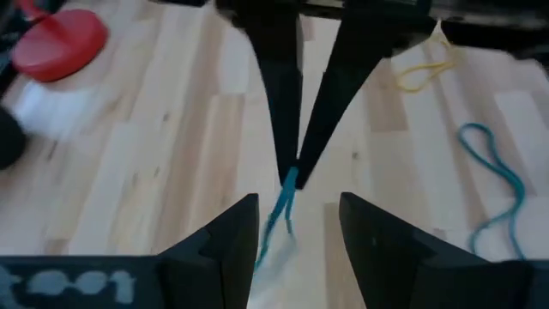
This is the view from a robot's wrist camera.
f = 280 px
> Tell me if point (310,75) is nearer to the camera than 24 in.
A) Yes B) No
A
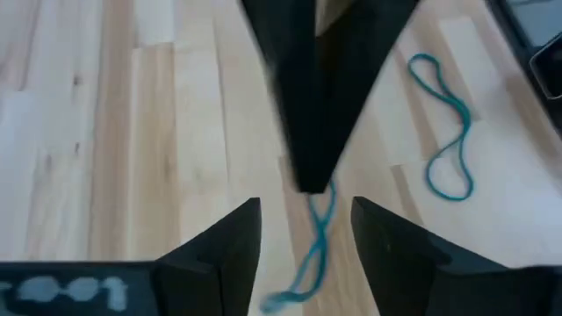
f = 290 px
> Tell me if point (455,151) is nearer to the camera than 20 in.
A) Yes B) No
A
